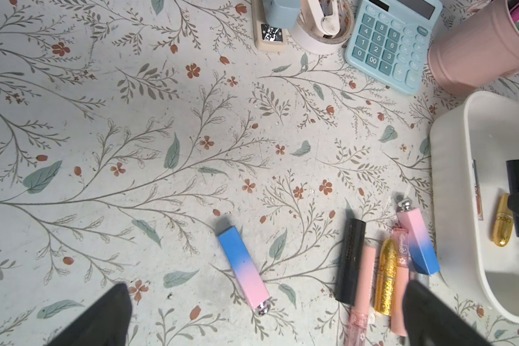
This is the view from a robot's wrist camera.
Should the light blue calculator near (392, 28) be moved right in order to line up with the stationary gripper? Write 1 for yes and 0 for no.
0
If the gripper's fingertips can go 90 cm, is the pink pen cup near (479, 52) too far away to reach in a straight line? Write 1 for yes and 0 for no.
0
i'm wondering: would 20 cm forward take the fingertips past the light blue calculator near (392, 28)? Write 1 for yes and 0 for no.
0
